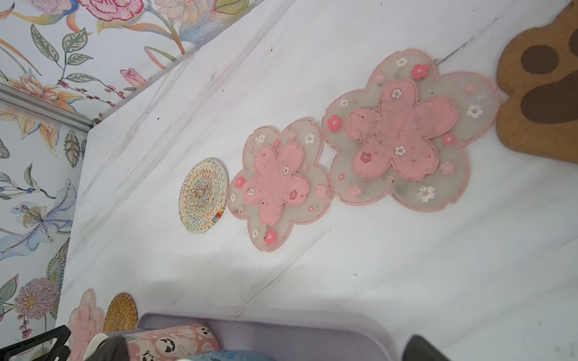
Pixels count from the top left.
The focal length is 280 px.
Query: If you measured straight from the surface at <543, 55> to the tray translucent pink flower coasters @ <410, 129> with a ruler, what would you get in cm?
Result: approx 9.9cm
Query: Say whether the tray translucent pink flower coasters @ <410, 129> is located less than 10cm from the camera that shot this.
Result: No.
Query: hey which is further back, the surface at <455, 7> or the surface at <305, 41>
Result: That would be the surface at <305, 41>.
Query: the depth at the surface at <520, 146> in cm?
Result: 22.9cm or so.
